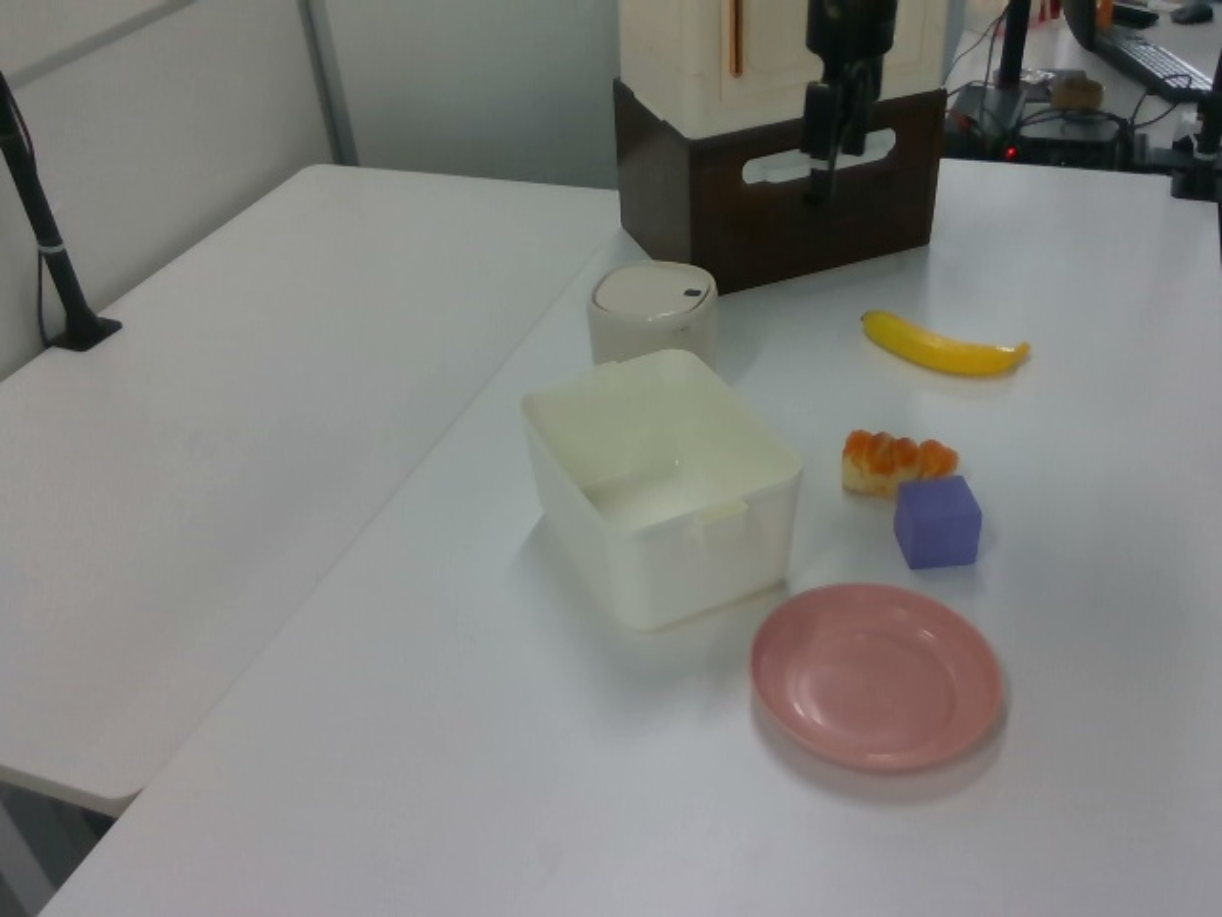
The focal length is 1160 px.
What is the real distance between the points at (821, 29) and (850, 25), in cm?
2.6
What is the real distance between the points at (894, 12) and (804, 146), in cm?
12.9
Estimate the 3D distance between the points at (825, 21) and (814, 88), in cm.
5.4
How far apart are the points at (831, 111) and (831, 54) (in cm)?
5.0
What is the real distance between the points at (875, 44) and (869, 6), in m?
0.032
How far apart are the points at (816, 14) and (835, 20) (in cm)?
2.0
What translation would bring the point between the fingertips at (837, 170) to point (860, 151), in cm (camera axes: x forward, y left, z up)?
2.6, -2.7, 2.4
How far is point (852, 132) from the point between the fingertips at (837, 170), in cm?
4.8
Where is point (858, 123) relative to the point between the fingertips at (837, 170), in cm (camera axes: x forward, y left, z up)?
1.0, -2.2, 4.7
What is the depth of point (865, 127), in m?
1.087
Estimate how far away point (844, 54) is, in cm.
97.5
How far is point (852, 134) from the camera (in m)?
1.098
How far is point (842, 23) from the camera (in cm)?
96.2
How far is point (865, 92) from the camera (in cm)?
104.5
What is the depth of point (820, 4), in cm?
96.5
